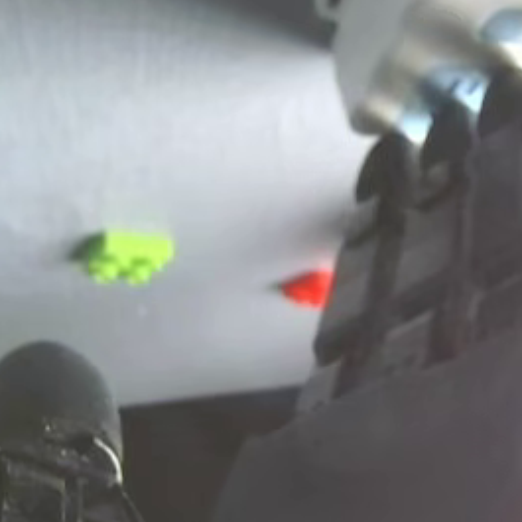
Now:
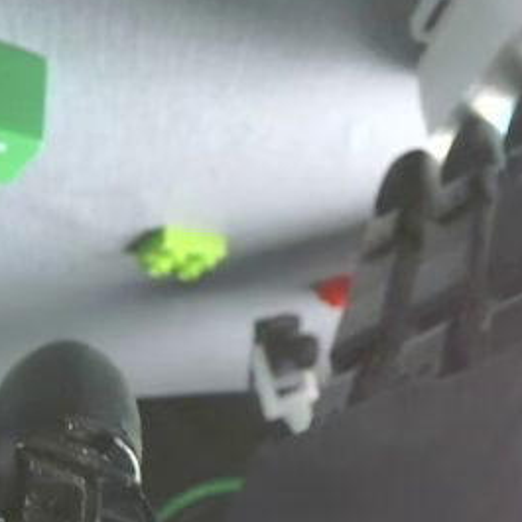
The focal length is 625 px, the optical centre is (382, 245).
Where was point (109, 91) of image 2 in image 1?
[8, 92]
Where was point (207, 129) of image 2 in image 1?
[124, 126]
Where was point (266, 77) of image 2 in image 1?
[174, 67]
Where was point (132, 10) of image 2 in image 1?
[11, 4]
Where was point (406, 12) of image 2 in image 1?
out of view
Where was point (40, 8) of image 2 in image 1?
out of view
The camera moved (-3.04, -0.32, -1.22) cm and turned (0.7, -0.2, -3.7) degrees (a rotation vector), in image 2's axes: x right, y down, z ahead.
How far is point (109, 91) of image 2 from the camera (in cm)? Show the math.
Same point in image 1: (8, 92)
Lens distortion: too large to triangulate
Estimated depth ≈ 25.7 cm
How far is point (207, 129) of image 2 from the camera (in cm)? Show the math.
Same point in image 1: (124, 126)
Lens distortion: small
Corrected for the turn = (124, 126) rotated by (-0.7, 0.2, 3.7) degrees = (135, 118)
Disparity in x = 135 − 207 = -72 px
Pixels from centre = 135 − 382 = -247 px
Depth = (focal length × move right − pixels from centre × move ahead) ÷ disparity = (625 × (-3.04) − (-247) × (-1.22)) ÷ (-72) = (-1900 − 301.34) ÷ (-72) = -2201.34 ÷ (-72) = 30.6 cm
